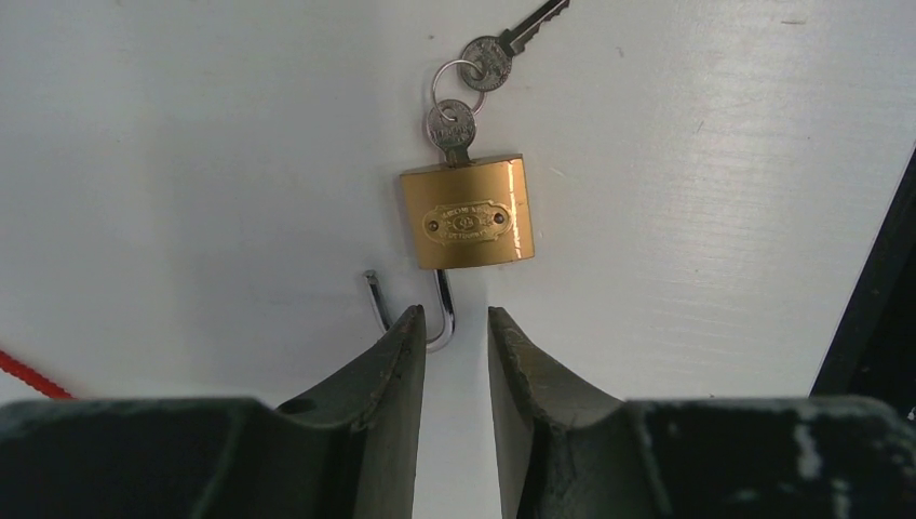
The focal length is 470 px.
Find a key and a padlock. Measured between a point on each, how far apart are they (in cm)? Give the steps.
Key: pixel (449, 121), depth ~ 13.7 cm
Padlock: pixel (469, 211), depth ~ 13.8 cm
Difference across the image ~ 2.7 cm
Depth difference = 13.8 - 13.7 = 0.1 cm
Distance = sqrt(difference across the image**2 + depth difference**2) = sqrt(2.7**2 + 0.1**2) = 2.7 cm
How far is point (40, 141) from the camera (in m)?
0.16
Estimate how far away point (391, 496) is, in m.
0.08
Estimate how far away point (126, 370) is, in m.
0.20
